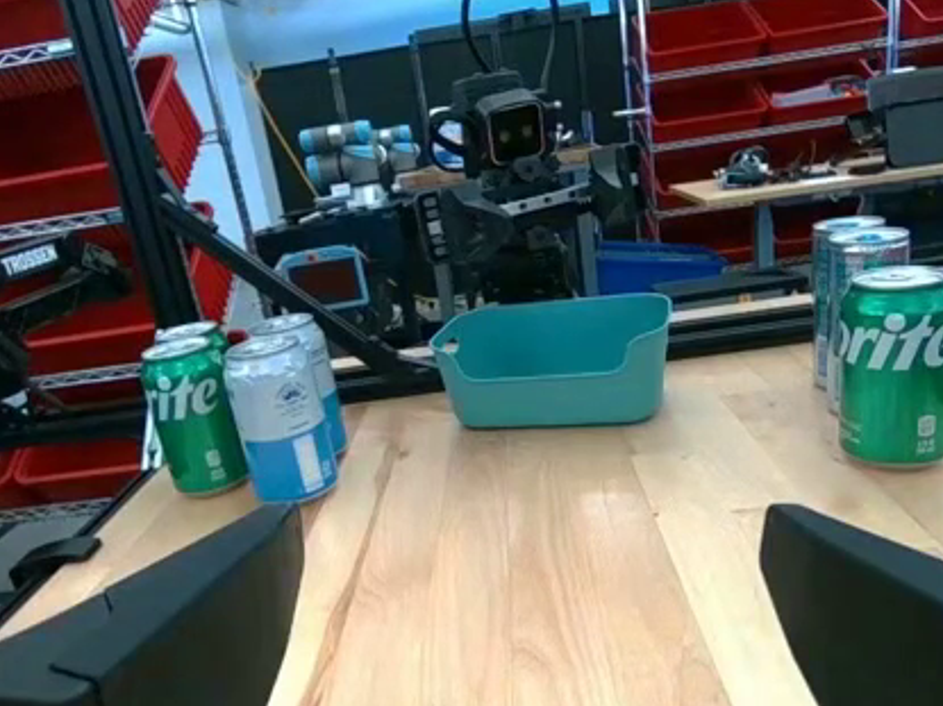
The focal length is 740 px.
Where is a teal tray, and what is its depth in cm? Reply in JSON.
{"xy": [532, 355], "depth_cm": 71.5}
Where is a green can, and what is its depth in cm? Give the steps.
Pixel: (182, 366)
Edge pixels: (176, 340), (210, 493)
Apparent size = sqrt((210 - 176)**2 + (493 - 340)**2) = 157 px
Actual size ~ 12.5 cm
Distance from the camera = focal length * actual size / apparent size = 740 * 12.5 / 157 = 58.9 cm
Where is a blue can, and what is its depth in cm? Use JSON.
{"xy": [294, 325], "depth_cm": 58.4}
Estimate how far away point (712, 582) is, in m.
0.394
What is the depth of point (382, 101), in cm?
327.1
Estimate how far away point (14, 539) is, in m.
2.538
